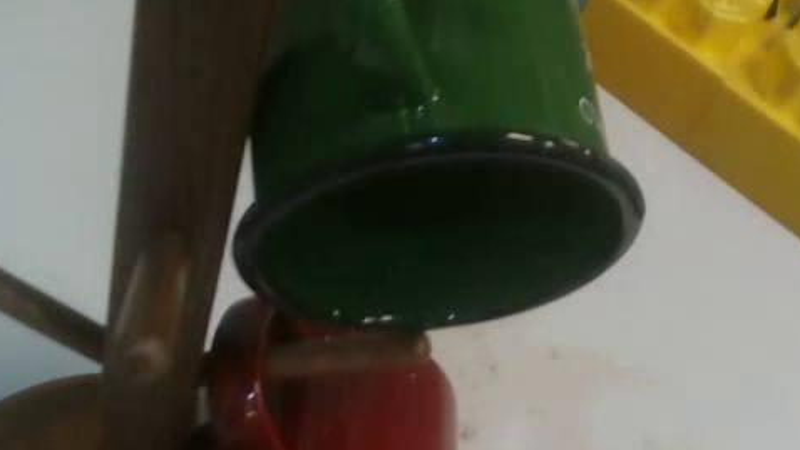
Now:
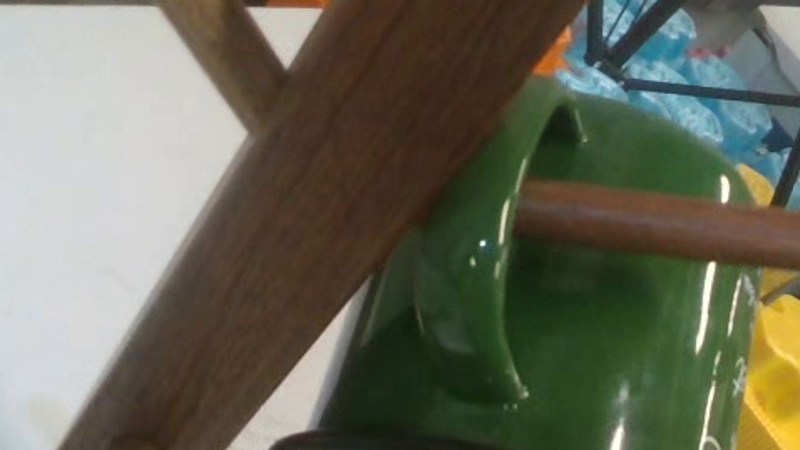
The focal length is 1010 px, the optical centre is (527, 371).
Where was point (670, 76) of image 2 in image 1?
out of view
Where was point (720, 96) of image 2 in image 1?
out of view
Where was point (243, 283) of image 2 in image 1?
[180, 65]
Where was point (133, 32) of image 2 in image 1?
out of view
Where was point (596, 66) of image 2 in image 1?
out of view
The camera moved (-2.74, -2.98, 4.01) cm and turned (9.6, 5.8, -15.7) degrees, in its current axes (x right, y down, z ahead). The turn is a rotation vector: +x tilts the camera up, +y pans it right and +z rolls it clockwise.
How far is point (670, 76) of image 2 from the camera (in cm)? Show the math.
Same point in image 1: out of view, so can't triangulate
Estimated depth ≈ 114.7 cm
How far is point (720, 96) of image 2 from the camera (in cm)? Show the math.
Same point in image 1: out of view, so can't triangulate
Estimated depth ≈ 103.8 cm
